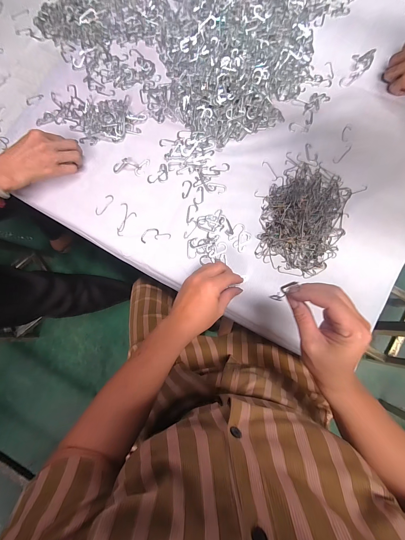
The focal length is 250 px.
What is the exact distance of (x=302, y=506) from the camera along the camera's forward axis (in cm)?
18.6

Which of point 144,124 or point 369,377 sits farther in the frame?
point 369,377

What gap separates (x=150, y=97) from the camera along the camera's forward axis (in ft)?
1.613

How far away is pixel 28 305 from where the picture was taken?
2.296ft

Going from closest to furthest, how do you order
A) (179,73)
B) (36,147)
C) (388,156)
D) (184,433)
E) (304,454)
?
(304,454)
(184,433)
(36,147)
(388,156)
(179,73)

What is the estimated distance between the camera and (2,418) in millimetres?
1192

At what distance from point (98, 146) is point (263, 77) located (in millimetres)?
340

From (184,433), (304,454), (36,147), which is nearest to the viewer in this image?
(304,454)

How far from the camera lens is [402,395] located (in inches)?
43.89

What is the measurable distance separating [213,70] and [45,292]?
70.9cm

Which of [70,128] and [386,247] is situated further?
[70,128]

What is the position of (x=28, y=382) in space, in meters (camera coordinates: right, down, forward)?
(-0.833, 0.540, 1.184)

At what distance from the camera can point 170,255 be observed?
438 millimetres

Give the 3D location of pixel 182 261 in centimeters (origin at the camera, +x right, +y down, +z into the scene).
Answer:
(-3.6, -1.5, 43.5)

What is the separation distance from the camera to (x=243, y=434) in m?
0.249

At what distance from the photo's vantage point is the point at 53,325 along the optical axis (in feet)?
3.964

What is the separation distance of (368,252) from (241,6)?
0.541 meters

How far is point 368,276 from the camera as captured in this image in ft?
1.340

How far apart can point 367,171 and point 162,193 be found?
368 millimetres

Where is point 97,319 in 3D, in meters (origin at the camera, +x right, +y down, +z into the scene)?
(-0.505, 0.238, 1.191)

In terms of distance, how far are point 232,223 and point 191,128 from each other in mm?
204

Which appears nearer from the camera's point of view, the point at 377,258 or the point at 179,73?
the point at 377,258

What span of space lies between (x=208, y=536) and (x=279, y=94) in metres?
0.622
